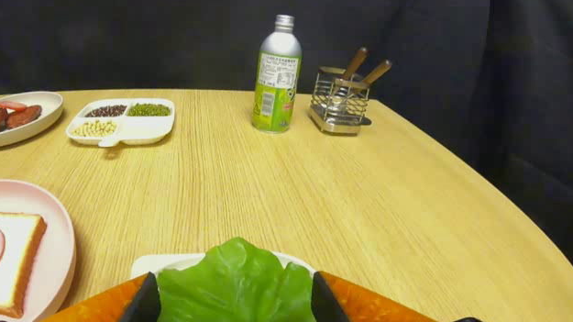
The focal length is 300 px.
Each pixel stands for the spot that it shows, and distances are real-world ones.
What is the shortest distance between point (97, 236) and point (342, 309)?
21.8 cm

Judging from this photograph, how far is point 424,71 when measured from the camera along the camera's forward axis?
781mm

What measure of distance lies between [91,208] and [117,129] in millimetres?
173

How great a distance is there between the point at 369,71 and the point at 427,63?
194 millimetres

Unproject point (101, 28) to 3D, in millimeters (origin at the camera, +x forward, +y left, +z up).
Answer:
(563, 436, 376)

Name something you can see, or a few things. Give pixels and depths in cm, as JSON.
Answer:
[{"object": "bread", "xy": [17, 250], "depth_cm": 15.0}, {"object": "pink plate", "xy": [56, 228], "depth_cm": 19.4}, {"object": "desk", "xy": [377, 201], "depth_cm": 34.4}]

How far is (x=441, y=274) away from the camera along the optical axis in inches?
9.30

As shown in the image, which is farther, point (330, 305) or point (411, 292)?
point (411, 292)

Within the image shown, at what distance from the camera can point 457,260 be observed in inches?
10.09

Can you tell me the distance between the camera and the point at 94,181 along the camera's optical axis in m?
0.293

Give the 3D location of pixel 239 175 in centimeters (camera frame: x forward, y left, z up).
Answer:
(35.6, 5.5, -2.0)

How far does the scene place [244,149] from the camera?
0.419m

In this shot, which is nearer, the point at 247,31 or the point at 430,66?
the point at 247,31

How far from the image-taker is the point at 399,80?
2.611 feet

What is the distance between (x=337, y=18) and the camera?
0.676m

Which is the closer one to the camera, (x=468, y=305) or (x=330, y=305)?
(x=330, y=305)

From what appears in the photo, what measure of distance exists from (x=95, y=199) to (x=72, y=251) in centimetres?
11.9

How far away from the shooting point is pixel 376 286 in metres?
0.219
